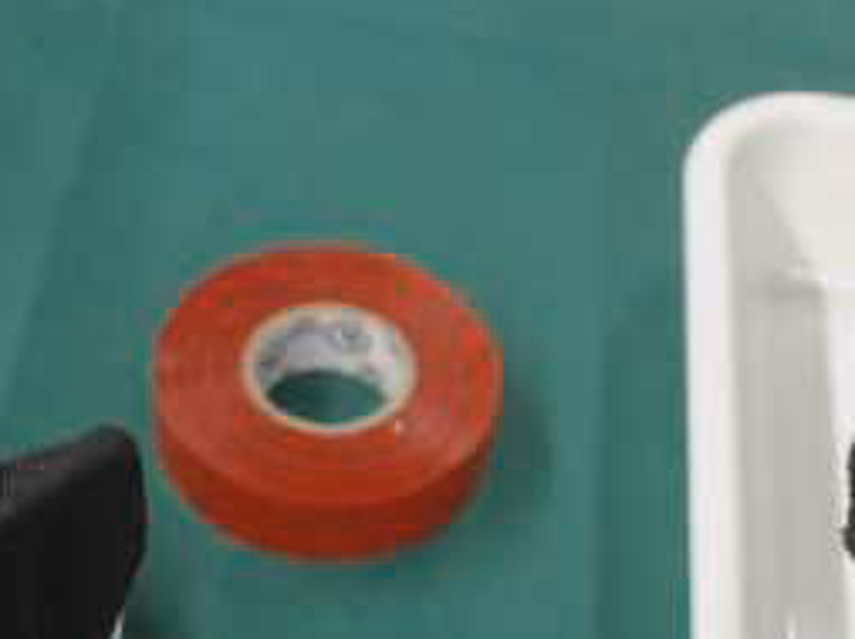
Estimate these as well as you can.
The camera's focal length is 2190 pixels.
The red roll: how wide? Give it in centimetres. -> approx. 7.0 centimetres
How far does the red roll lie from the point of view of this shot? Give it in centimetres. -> approx. 43.4 centimetres
